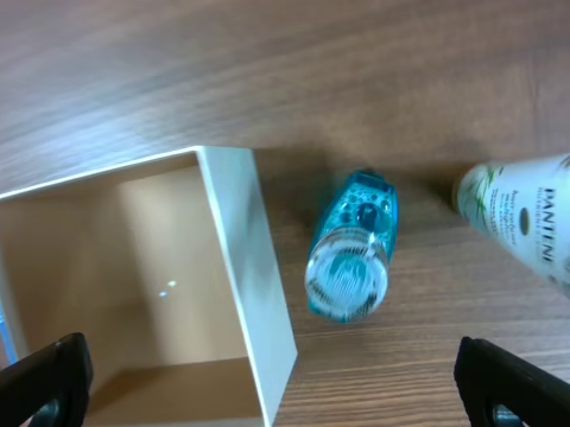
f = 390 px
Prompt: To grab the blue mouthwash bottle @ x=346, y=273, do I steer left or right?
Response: right

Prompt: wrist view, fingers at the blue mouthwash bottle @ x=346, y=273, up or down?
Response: up

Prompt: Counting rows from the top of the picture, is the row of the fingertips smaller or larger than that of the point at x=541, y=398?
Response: smaller

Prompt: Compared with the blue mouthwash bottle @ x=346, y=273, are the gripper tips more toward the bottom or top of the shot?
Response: bottom

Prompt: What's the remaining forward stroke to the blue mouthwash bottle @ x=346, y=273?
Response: 2.0 cm

